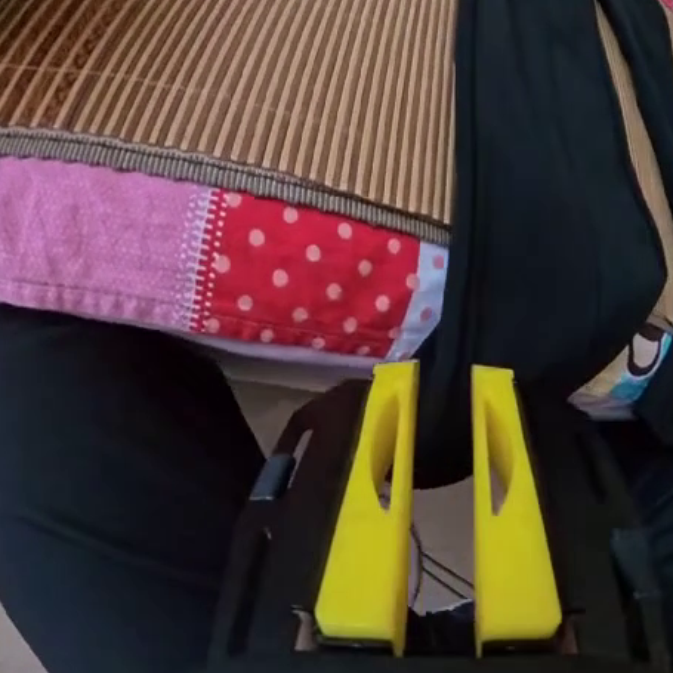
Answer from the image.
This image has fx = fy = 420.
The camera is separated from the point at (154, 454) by 21.0 cm.
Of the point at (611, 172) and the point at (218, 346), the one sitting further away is the point at (611, 172).
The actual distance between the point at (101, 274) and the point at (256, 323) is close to 9.3 cm.
